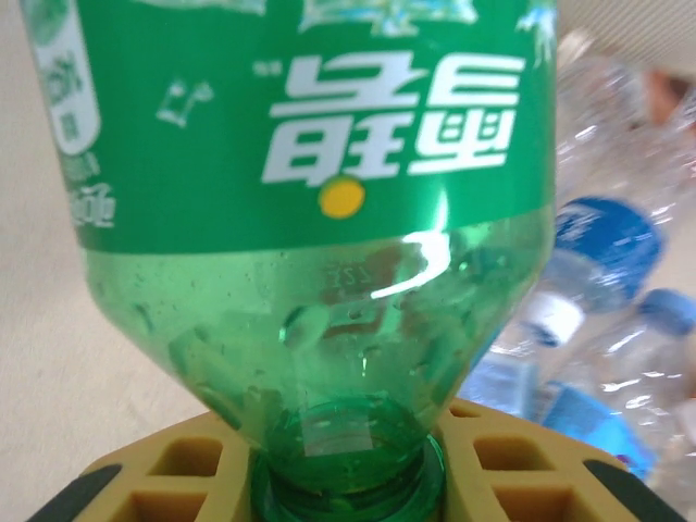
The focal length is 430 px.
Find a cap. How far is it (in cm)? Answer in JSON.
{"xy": [672, 309], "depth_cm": 26.4}
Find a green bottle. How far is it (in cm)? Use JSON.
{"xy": [310, 182], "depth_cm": 4.5}
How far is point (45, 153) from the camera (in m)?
0.26
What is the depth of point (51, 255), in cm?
24.7
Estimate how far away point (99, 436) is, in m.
0.23
